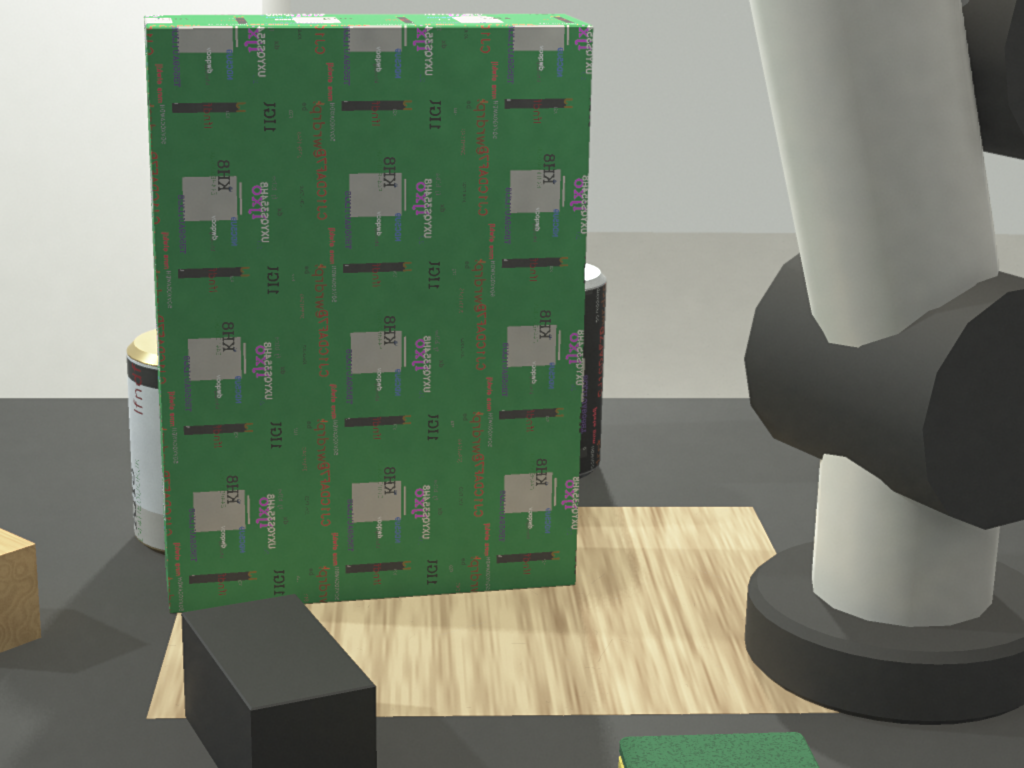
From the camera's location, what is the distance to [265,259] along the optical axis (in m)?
0.84

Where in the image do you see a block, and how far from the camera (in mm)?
[275, 689], 697 mm

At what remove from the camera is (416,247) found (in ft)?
2.80

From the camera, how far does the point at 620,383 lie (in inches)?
156.44

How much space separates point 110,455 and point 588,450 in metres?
0.29

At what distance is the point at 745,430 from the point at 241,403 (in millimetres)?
421

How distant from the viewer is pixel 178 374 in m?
0.85

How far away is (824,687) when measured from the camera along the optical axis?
2.596ft

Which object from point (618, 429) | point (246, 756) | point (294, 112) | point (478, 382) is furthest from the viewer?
point (618, 429)

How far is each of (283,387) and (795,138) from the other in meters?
0.28

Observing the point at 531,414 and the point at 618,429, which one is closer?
the point at 531,414

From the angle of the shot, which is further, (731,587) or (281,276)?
(731,587)

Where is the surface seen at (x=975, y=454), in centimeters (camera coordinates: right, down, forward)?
(19.4, 2.9, 75.4)

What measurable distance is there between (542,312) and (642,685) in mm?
187

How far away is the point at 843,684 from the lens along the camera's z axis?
78.6cm

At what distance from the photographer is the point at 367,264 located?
850 mm

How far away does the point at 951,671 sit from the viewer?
774 mm

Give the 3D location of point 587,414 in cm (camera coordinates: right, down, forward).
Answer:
(4.5, 1.8, 106.2)
